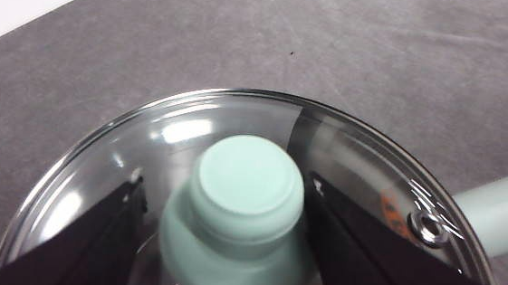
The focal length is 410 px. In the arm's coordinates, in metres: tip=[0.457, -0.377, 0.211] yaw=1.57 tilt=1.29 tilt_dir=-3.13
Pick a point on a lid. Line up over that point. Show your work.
Lid: pixel (156, 143)
Where the gripper would land: (228, 186)
Error right in the picture ≈ -0.033 m
Error up in the picture ≈ 0.048 m
Picture right, in the arm's axes = (cos(yaw), sin(yaw)) = (cos(1.57), sin(1.57)) = (0.001, 1.000)
Picture up, in the arm's axes = (-sin(yaw), cos(yaw)) = (-1.000, 0.001)
Move = error right × picture right + error up × picture up = -0.033 × (0.001, 1.000) + 0.048 × (-1.000, 0.001) = (-0.048, -0.033) m
Goal = tip + move = (0.457, -0.377) + (-0.048, -0.033) = (0.409, -0.410) m
Distance to move = √((-0.048)² + (-0.033)²) = 0.058 m
Lined up to begin with (within 0.02 m)? 0.058 ≥ 0.02, so no
